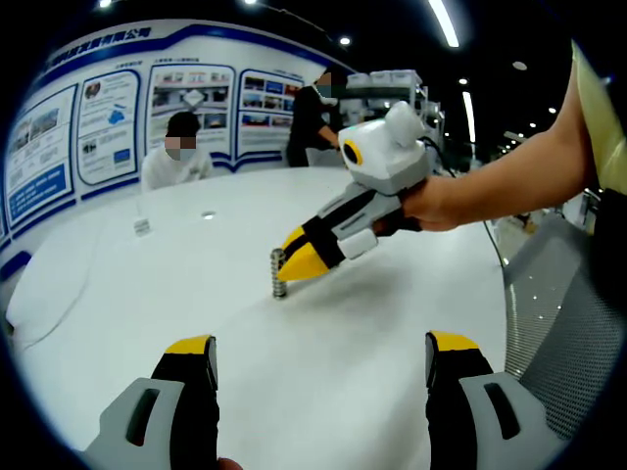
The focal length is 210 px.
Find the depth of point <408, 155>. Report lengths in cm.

~15.7 centimetres

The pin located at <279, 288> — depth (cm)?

~21.9 centimetres

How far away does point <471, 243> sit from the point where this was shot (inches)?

~15.8 inches

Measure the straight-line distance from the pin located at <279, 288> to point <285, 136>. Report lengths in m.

~2.723 metres

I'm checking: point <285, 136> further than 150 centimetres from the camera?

yes

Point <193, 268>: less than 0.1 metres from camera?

no

